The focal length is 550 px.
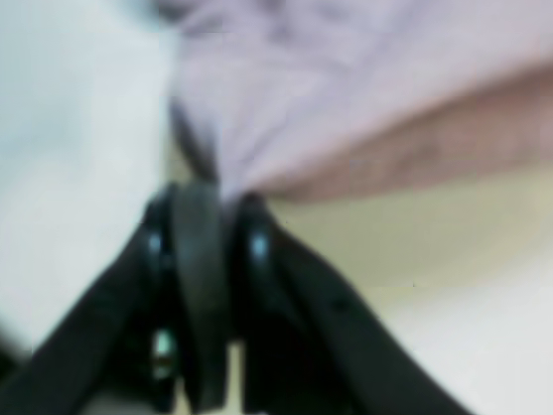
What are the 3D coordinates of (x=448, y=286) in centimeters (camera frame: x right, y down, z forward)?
(6.2, 2.9, 20.3)

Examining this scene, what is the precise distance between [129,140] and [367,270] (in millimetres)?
95

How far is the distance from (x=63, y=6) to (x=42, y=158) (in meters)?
0.052

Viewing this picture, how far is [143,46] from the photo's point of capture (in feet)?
0.613

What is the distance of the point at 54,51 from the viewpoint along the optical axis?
18.1 centimetres

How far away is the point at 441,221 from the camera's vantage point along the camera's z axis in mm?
205

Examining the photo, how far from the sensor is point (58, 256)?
0.173 m

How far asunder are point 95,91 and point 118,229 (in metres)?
0.047

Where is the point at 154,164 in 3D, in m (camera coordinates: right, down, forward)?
(-0.042, -0.014, 0.183)

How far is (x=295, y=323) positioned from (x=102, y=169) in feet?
0.390

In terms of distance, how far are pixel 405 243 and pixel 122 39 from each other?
12.2 cm

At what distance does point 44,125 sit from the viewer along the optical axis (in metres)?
0.178

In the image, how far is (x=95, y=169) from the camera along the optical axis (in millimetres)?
179

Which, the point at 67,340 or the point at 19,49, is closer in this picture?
the point at 67,340

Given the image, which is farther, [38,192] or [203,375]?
[38,192]

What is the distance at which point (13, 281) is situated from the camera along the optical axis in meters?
0.169

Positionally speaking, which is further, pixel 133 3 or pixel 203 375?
pixel 133 3

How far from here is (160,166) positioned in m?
0.184

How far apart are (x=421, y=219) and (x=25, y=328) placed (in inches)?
5.62

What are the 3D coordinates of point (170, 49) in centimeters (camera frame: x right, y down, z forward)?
(-3.6, -5.3, 18.6)

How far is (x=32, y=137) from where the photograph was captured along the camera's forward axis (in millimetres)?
176
